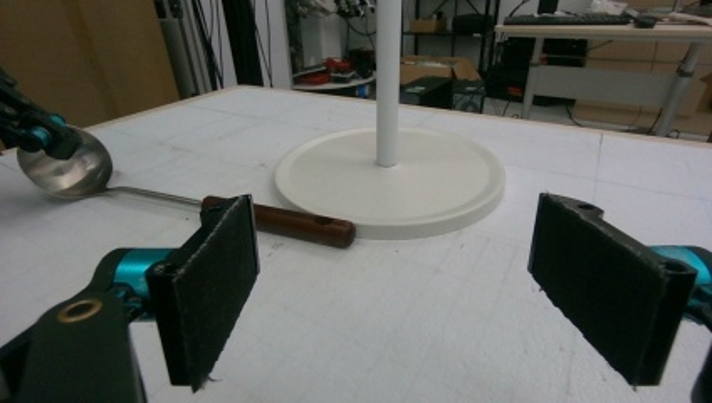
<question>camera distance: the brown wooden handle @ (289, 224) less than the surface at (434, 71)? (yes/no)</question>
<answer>Yes.</answer>
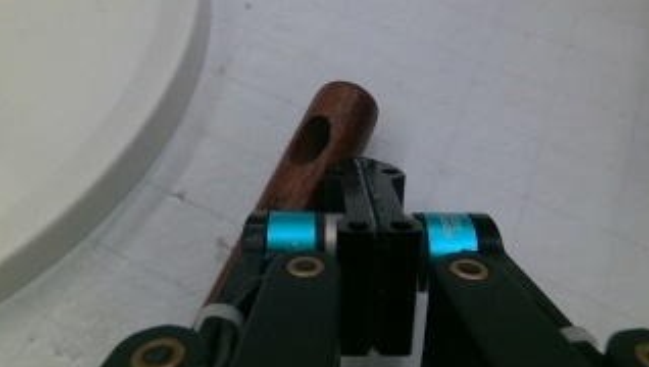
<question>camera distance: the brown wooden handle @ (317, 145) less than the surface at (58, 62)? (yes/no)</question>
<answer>Yes.</answer>
